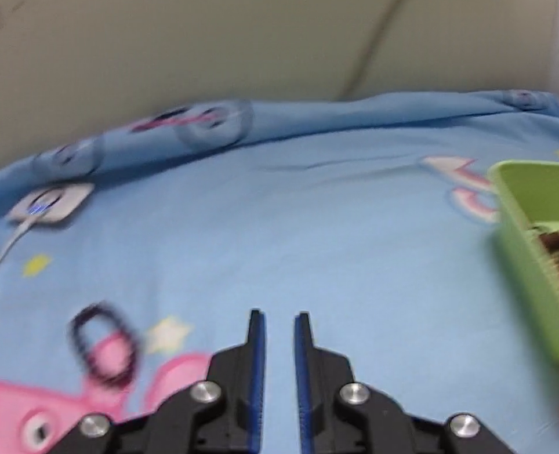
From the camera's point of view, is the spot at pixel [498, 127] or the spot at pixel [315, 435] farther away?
the spot at pixel [498, 127]
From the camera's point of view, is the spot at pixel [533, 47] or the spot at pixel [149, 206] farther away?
the spot at pixel [533, 47]
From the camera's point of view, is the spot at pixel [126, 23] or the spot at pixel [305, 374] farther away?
the spot at pixel [126, 23]
